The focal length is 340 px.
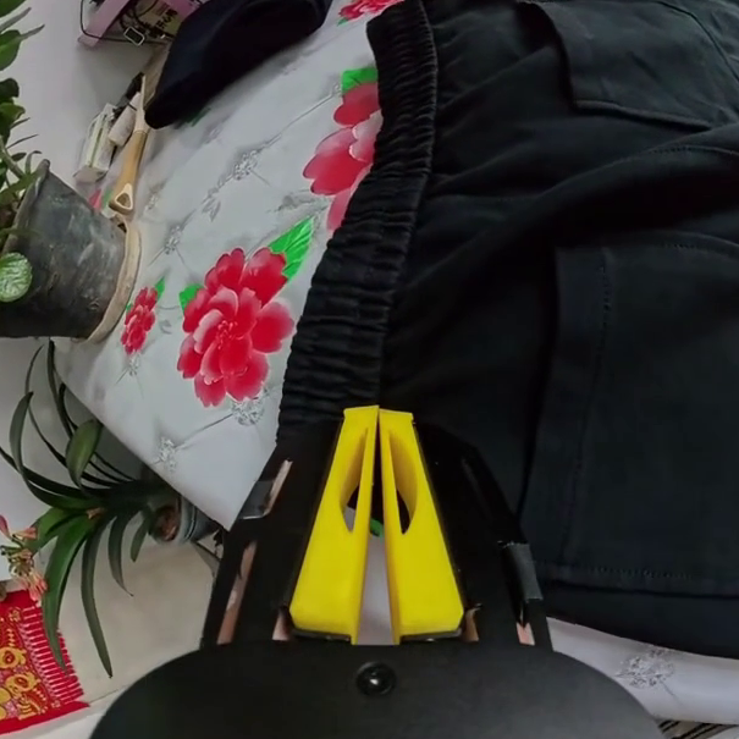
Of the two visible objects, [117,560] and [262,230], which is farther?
[117,560]

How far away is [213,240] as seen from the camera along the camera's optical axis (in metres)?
0.251

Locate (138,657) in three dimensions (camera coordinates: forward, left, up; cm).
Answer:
(80.2, 89.2, -102.8)

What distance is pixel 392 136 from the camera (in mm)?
186

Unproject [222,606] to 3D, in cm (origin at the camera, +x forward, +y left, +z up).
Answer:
(5.6, 3.1, -4.8)

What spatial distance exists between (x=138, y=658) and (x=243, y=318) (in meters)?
1.466

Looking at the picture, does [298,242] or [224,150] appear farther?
[224,150]

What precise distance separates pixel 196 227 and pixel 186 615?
148.5cm

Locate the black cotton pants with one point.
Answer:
(673, 305)

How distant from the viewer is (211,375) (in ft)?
0.725

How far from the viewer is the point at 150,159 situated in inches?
14.32

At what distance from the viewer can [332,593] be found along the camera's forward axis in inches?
2.35

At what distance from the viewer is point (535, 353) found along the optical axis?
0.137 m

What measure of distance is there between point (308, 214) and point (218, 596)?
0.208m

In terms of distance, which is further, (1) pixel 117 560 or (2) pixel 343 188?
(1) pixel 117 560

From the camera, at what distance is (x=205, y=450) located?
0.700ft

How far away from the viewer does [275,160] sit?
0.758ft

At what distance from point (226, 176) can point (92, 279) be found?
0.162 meters
